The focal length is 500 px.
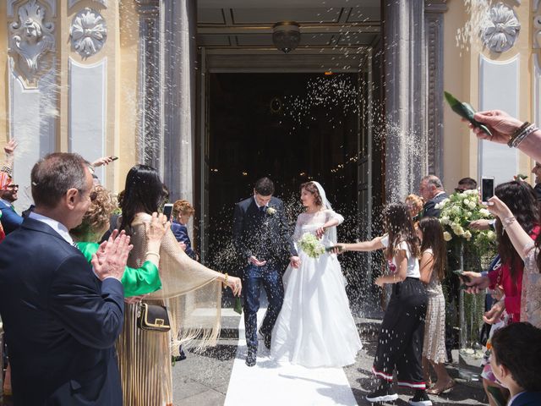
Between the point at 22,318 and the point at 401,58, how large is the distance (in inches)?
255

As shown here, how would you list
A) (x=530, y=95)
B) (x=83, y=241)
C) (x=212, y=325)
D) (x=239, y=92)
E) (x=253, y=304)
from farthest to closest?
(x=239, y=92), (x=530, y=95), (x=253, y=304), (x=212, y=325), (x=83, y=241)

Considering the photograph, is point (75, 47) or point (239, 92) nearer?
point (75, 47)

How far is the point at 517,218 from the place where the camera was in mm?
3215

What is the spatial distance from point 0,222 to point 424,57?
19.0 ft

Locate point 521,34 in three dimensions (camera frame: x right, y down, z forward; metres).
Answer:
(3.49, -2.35, 7.02)

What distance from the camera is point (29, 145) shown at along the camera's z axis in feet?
23.4

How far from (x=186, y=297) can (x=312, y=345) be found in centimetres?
247

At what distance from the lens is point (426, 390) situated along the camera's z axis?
4652 mm

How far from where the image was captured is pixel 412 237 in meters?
4.39

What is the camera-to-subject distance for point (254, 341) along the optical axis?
5.50m

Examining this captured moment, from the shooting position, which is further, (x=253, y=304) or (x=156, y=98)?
(x=156, y=98)

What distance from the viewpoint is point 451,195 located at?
5.28 metres

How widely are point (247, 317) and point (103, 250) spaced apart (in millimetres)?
3702

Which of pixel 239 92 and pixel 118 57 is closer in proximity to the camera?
pixel 118 57

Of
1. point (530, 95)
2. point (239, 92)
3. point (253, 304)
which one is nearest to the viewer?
point (253, 304)

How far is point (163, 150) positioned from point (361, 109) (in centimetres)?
442

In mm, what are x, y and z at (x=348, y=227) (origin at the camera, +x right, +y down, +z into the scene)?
(2278, 702, 14688)

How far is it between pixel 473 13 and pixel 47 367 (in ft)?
24.2

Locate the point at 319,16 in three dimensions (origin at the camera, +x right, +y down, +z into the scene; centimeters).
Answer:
(91, -349, 945)

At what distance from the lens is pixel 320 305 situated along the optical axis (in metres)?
5.55

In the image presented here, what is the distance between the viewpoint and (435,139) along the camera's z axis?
722 centimetres

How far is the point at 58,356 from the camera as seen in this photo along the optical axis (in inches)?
68.5
